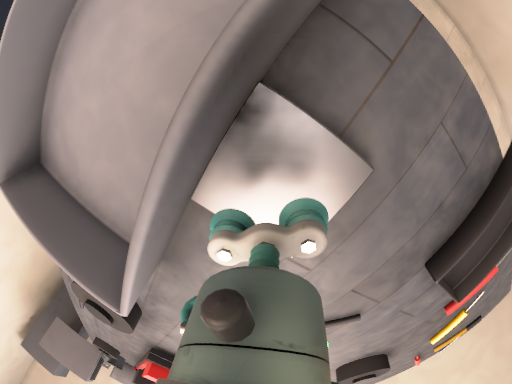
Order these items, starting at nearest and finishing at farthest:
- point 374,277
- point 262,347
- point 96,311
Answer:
point 262,347, point 374,277, point 96,311

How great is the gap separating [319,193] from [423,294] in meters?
0.32

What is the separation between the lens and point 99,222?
0.703 ft

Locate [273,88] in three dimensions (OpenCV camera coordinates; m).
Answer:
(0.014, -0.082, 0.146)

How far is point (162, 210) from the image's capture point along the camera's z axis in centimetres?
9.8

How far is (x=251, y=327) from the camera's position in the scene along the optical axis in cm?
4.2

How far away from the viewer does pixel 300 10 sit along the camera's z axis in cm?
8.1

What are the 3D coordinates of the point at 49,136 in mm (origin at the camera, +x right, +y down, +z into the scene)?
(-297, -80, 172)

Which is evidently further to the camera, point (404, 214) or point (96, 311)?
point (96, 311)

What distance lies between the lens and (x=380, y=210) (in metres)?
0.18

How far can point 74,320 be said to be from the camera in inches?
45.59

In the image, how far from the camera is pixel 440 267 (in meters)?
0.18

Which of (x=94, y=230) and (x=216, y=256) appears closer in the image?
(x=216, y=256)

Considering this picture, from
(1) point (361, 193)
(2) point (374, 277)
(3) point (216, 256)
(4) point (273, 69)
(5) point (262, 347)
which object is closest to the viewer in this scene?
(5) point (262, 347)

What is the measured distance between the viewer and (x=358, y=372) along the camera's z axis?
338mm

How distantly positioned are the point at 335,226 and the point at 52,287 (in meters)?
2.73

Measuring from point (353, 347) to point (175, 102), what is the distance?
21.80 inches

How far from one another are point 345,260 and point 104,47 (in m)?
0.35

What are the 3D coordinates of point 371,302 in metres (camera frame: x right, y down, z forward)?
(0.181, 0.173, 0.247)

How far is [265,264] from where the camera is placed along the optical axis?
9.1 cm

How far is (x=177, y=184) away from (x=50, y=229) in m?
0.22

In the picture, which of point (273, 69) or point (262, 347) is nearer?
point (262, 347)

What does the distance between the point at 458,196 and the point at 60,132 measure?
1.701 feet
